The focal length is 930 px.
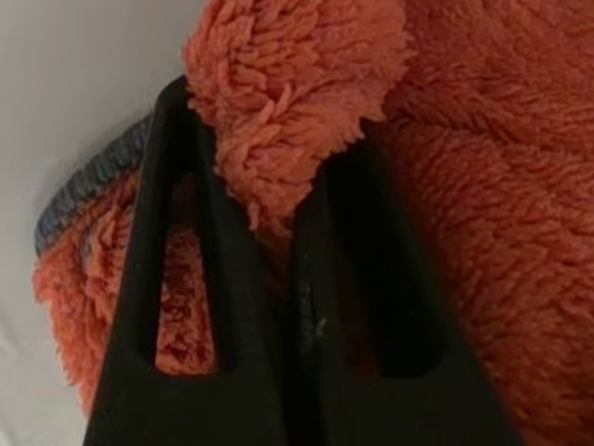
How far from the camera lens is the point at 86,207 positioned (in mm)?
139

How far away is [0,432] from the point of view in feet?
0.522

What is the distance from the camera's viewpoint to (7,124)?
0.140 metres

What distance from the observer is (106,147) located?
0.466ft

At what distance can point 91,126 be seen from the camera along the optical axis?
0.462 feet
